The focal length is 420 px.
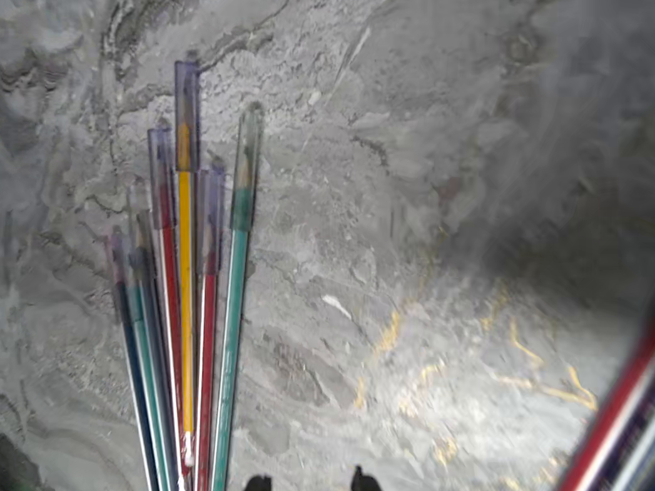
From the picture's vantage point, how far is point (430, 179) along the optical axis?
15.0 cm

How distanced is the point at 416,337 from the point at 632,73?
0.100 m

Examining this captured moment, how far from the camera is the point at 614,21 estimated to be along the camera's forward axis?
4.75 inches

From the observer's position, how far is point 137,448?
25.6 cm

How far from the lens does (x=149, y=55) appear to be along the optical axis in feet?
0.693

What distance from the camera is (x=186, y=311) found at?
214 mm

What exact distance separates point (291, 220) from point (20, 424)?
12.36 inches

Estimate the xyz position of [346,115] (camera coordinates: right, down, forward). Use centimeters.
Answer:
(0.7, -4.6, 16.3)

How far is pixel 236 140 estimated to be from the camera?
190 mm

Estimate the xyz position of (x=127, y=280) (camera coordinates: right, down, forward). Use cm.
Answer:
(-11.1, 1.8, 22.9)

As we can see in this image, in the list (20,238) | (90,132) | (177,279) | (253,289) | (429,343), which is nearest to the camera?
(429,343)

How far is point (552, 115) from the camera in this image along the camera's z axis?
13.0 cm

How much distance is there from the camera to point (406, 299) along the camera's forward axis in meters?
0.159

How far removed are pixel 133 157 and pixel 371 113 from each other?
0.138 meters

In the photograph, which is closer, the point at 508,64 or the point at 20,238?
the point at 508,64

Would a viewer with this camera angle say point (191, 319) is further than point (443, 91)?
Yes

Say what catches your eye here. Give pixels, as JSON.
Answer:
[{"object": "clear cover", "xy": [186, 92]}]

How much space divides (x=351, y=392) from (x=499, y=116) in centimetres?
11.3
